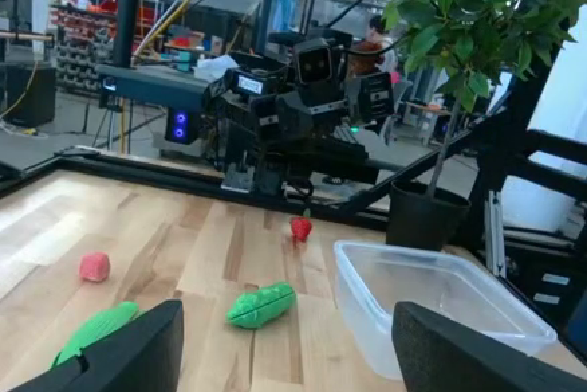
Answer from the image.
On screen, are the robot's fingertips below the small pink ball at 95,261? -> yes
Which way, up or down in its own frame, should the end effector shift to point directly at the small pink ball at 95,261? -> down
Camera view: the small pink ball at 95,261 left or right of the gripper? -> left
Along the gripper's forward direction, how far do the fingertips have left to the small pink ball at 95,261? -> approx. 0.311 meters
